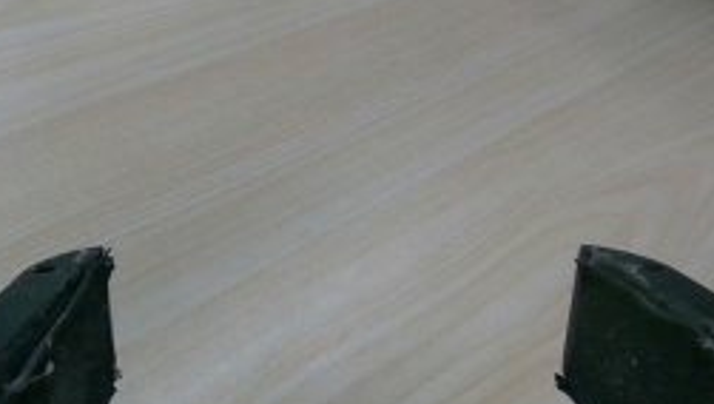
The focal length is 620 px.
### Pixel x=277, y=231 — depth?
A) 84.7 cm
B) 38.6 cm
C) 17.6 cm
C)

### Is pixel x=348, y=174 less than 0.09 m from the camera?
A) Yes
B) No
B)

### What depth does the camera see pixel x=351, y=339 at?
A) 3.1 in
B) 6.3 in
B)

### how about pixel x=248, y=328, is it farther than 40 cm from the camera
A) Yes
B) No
B)

